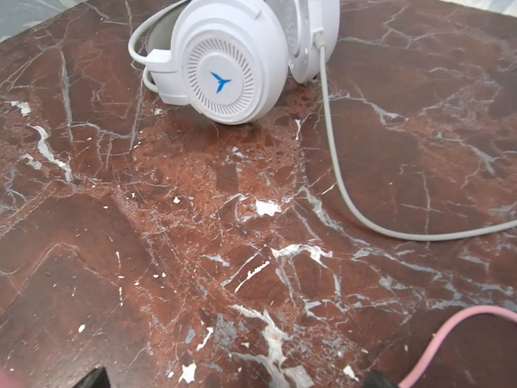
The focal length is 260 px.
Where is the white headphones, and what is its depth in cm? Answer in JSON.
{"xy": [219, 58], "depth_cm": 20.1}
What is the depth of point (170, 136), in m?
0.27
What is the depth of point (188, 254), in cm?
20.1
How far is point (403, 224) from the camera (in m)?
0.19
